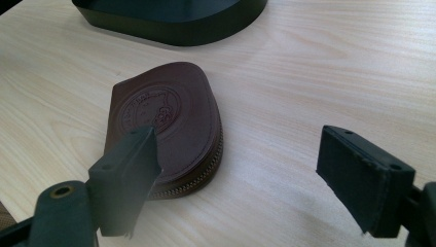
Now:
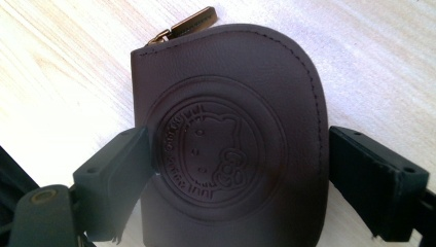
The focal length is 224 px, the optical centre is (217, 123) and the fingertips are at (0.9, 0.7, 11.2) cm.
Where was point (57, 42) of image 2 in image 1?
[68, 111]
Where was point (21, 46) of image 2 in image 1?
[43, 118]
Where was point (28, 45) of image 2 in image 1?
[48, 117]
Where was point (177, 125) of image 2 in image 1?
[132, 105]
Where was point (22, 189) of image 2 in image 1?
out of view
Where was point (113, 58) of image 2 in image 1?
[101, 108]
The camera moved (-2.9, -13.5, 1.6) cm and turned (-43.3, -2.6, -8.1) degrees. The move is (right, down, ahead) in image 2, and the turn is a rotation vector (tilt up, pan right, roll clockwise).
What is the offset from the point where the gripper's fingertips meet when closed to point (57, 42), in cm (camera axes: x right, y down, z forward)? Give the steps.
Same point in image 1: (68, 111)
Lens distortion: small
Without the rotation = (68, 111) rotated by (43.3, 2.6, 8.1) degrees = (33, -144)
Shift in y = -144 - 42 = -186 px
Pixels from centre = -144 - 123 = -267 px
Depth = (focal length * move down - pixels from centre * move ahead) / shift = (224 * (-13.5) - (-267) * 1.6) / (-186) = (-3024 - (-427.2)) / (-186) = -2596.8 / (-186) = 14.0 cm
Right of the camera ~ -10.2 cm
Down from the camera ~ -5.0 cm
From the fingertips = (right, down, depth) - fingertips = (-10.2, -5.0, 14.0) - (0.9, 0.7, 11.2) = (-11.1, -5.7, 2.8) cm
Would the fingertips close on that exact spot? no
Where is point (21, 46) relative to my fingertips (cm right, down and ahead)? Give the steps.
Same point in image 1: (43, 118)
Lens distortion: small
Without the rotation = (43, 118) rotated by (43.3, 2.6, 8.1) degrees = (3, -134)
Shift in y = -134 - 46 = -180 px
Pixels from centre = -134 - 123 = -257 px
Depth = (focal length * move down - pixels from centre * move ahead) / shift = (224 * (-13.5) - (-257) * 1.6) / (-180) = (-3024 - (-411.2)) / (-180) = -2612.8 / (-180) = 14.5 cm
Right of the camera = (x - centre x) * depth / focal length = (21 - 217) * 14.5 / 224 = -12.7 cm
Down from the camera = (y - centre y) * depth / focal length = (46 - 123) * 14.5 / 224 = -5.0 cm
From the fingertips = (right, down, depth) - fingertips = (-12.7, -5.0, 14.5) - (0.9, 0.7, 11.2) = (-13.6, -5.7, 3.3) cm
Would the fingertips close on that exact spot? no
